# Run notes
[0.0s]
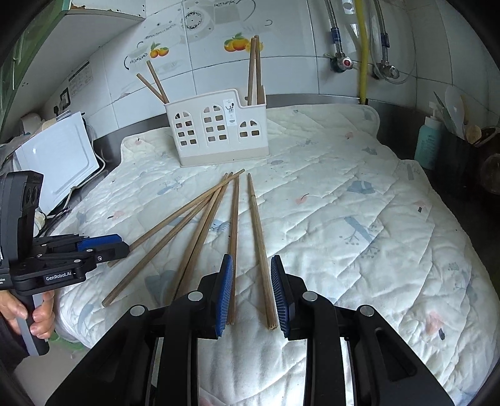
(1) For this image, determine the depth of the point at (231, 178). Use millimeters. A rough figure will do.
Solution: 305
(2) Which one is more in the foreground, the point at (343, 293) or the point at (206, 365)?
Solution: point at (206, 365)
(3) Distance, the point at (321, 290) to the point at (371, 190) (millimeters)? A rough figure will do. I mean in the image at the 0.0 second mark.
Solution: 175
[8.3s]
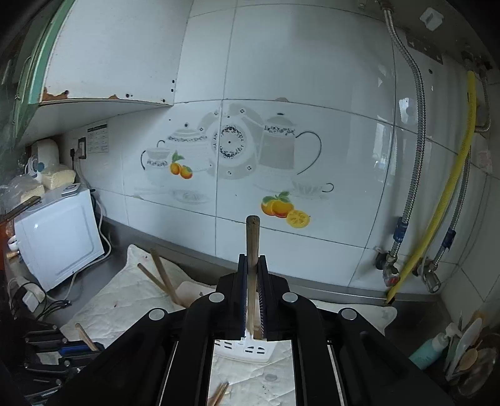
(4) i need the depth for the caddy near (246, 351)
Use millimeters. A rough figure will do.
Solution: 290
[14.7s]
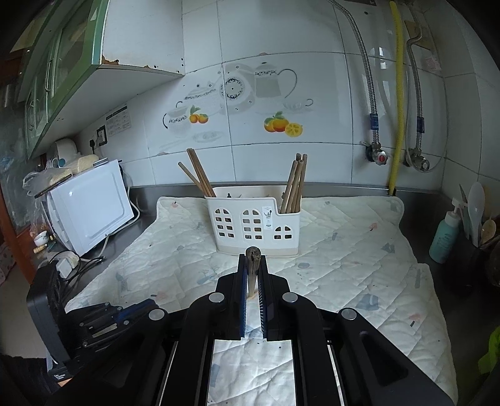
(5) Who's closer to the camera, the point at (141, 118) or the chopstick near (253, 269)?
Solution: chopstick near (253, 269)
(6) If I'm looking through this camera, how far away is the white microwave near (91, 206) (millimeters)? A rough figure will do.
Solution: 482
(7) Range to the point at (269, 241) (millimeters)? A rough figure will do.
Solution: 400
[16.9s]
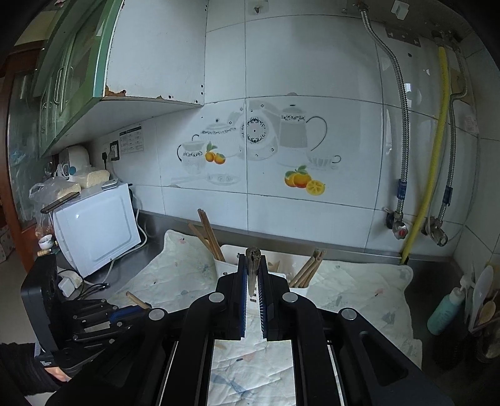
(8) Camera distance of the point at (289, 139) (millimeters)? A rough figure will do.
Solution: 419
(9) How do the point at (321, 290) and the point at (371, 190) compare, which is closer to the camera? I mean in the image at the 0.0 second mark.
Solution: point at (321, 290)
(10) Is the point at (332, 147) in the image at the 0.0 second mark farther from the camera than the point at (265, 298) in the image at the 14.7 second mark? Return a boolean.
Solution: true
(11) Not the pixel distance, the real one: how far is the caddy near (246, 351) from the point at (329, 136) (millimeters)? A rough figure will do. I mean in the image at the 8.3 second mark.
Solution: 419
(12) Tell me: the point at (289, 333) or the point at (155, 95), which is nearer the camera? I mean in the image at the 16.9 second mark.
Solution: point at (289, 333)
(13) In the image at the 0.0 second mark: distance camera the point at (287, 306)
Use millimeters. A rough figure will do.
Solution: 74
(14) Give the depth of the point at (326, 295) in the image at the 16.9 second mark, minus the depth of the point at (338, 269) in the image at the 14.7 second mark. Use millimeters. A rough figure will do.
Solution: 87
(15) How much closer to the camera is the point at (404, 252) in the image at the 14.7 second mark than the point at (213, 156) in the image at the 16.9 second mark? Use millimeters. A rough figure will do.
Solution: 170
